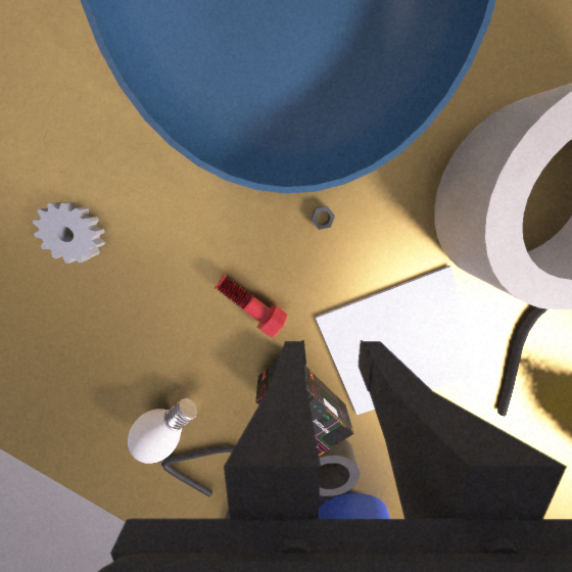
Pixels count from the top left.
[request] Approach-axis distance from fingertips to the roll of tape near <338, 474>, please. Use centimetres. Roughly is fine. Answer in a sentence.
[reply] Depth-wise, along the approach, the roll of tape near <338, 474> lies in front of the fingers by 8 centimetres.
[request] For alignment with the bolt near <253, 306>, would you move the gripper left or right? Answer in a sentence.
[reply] For alignment with the bolt near <253, 306>, the direction of travel is left.
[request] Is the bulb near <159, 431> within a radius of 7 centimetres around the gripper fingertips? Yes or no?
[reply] No
